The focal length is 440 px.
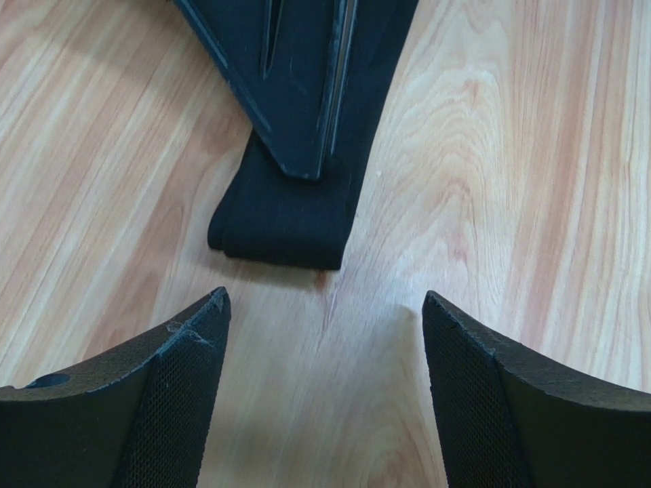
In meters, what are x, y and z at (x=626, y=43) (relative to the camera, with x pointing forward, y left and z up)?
(0.207, -0.143, 0.095)

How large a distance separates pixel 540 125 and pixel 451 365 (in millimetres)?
126

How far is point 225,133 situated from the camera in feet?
0.570

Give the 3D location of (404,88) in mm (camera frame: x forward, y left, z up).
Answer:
(188, -34, 66)

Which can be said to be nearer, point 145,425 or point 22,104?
point 145,425

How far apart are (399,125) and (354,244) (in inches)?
2.18

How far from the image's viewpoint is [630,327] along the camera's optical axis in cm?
16.5

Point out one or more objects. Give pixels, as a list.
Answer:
- tie [279, 218]

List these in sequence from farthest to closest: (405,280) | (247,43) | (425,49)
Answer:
(425,49) → (405,280) → (247,43)

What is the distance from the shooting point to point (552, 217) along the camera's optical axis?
17.6 cm

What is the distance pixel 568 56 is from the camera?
0.201 meters

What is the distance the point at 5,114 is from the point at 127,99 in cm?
4.5

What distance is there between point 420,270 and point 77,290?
0.122 meters

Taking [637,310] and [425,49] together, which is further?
[425,49]

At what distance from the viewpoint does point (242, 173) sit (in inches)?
6.01

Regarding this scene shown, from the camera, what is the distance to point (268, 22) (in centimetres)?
13.7

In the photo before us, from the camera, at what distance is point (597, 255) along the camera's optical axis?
6.81 inches

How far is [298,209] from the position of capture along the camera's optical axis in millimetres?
146
